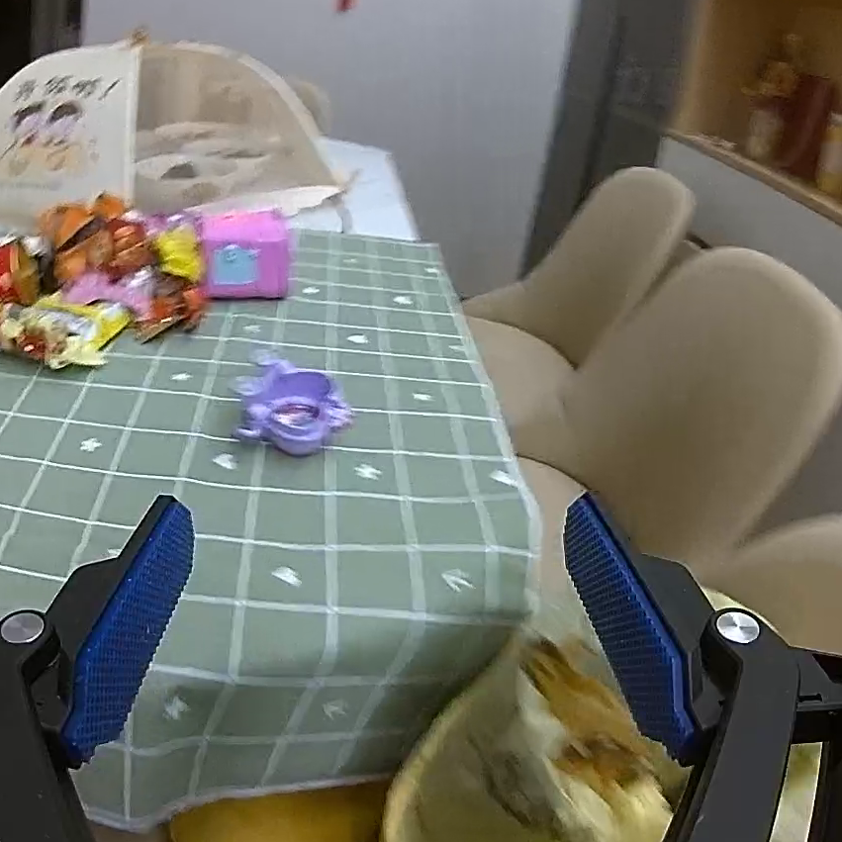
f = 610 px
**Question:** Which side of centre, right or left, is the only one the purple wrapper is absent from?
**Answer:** Right

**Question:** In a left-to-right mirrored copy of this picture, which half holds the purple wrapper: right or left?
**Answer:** Right

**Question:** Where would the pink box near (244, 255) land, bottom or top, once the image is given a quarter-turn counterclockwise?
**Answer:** Bottom

